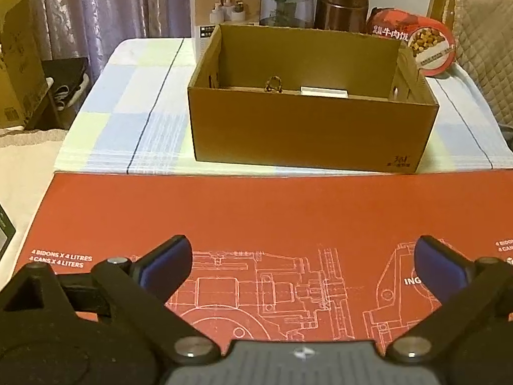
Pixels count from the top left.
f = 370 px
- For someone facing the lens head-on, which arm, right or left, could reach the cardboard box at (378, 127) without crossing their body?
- Left
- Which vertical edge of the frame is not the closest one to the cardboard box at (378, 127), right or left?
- Left
